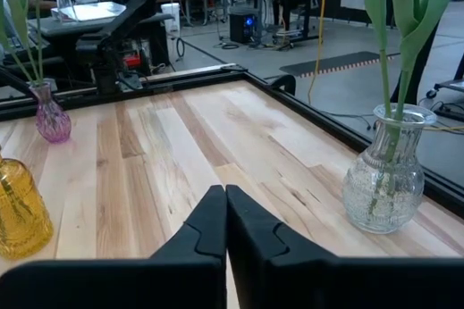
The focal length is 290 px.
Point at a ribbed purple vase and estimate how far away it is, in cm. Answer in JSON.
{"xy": [53, 120], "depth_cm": 53.8}
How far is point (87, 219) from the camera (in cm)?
37.2
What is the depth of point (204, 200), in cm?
9.1
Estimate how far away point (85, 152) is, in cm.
52.4
